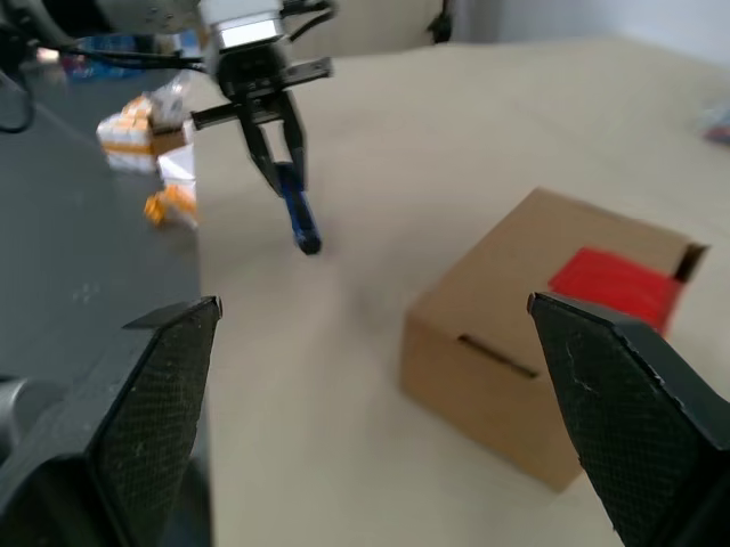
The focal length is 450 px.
### If I'm looking through this camera, how far away is the spot at x=195, y=164?
around 0.449 m

### Which is the far one, the spot at x=342, y=347 or the spot at x=642, y=481?
the spot at x=342, y=347

### Estimate how far the spot at x=259, y=158 lies from the spot at x=642, y=481 in the physical scene.
around 0.288 m

### What's the range from the camera to the spot at x=448, y=353?
around 0.208 m

### Work out how far the spot at x=259, y=158 is from the camera's viewpoint.
around 0.309 m

### Pick the farther one: the spot at x=127, y=448 or the spot at x=291, y=280.
the spot at x=291, y=280

